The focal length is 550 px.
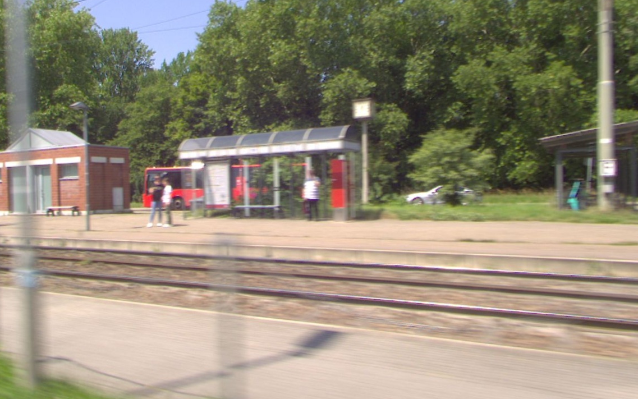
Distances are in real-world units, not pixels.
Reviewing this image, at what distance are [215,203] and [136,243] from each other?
8.59 meters

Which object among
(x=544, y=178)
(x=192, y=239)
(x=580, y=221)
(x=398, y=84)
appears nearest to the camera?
(x=192, y=239)

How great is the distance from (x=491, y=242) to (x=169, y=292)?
25.1ft

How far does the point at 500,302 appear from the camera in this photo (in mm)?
7327

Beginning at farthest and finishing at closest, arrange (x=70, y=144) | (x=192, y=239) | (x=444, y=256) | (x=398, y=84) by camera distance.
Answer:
1. (x=398, y=84)
2. (x=70, y=144)
3. (x=192, y=239)
4. (x=444, y=256)

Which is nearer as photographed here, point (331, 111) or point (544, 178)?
point (331, 111)

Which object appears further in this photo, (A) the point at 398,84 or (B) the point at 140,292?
(A) the point at 398,84

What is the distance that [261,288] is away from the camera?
844 cm

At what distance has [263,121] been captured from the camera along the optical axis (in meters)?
49.5

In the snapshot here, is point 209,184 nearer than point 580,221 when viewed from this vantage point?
No

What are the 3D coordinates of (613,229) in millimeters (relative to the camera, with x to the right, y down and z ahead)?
(7383, 730, 15028)

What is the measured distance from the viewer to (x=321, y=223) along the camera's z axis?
18245 mm

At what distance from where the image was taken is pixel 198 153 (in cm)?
2011

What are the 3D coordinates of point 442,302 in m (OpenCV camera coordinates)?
(1.55, 1.26, 7.30)

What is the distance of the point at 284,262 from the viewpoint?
35.3 feet

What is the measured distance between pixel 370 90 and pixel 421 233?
35860 mm

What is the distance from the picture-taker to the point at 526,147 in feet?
146

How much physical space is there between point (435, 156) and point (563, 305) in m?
16.8

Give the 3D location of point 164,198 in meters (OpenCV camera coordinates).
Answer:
(-5.27, -0.02, 18.30)

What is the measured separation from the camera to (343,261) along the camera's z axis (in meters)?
10.9

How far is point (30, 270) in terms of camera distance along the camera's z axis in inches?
111

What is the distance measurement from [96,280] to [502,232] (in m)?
10.2

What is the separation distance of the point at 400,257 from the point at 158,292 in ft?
15.2
